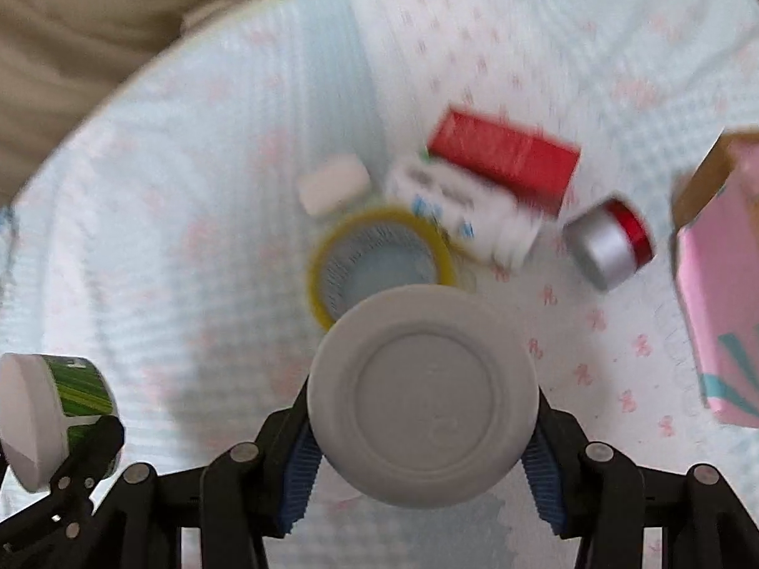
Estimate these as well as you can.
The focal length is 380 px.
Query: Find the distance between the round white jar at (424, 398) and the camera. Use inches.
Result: I'd estimate 4 in.
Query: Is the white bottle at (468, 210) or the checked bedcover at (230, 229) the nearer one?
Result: That's the white bottle.
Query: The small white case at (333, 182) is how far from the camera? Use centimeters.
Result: 31 cm.
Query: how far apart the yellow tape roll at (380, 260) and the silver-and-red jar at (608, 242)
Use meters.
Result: They're about 0.16 m apart.
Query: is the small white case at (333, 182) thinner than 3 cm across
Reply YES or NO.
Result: NO
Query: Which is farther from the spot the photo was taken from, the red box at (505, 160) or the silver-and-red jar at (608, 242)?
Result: The red box is the farther one.
